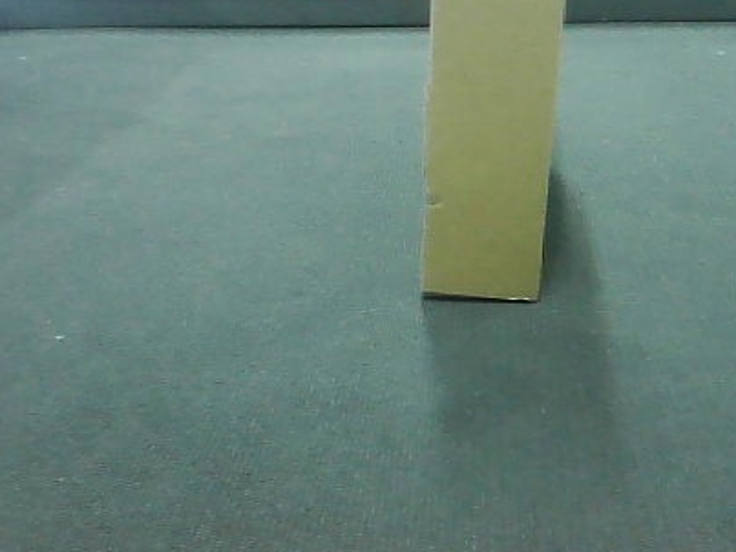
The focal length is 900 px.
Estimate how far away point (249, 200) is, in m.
0.57
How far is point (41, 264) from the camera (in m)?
0.48
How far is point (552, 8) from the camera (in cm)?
35.6
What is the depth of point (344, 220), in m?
0.53
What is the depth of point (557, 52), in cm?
36.3
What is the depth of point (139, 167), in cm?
63.8
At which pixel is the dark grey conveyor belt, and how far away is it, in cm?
(152, 229), 52.8 cm
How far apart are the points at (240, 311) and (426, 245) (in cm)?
9.6
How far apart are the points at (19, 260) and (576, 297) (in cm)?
29.9
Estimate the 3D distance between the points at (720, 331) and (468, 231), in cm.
11.8
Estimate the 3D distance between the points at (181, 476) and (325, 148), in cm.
40.1
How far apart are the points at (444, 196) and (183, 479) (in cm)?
16.1
